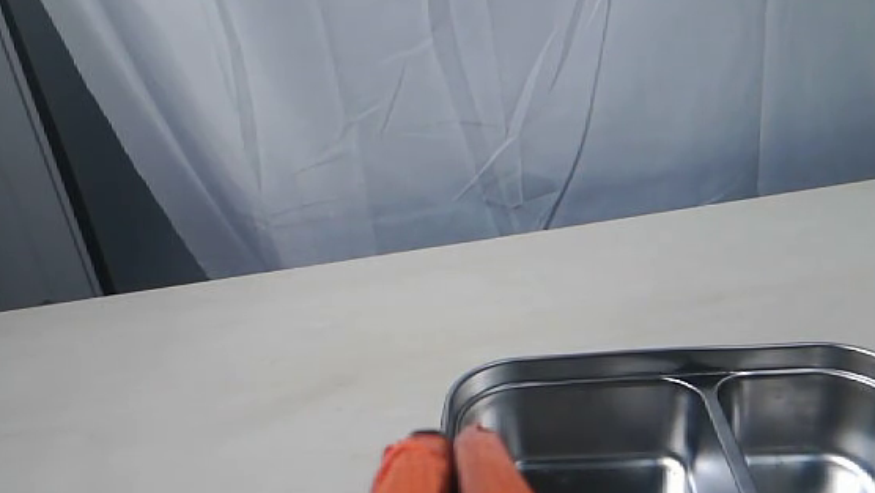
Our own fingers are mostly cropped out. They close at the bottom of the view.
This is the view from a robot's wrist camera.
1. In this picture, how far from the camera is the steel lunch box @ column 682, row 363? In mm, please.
about 402mm
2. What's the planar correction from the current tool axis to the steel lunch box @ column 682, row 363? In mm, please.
right: 122mm, down: 108mm
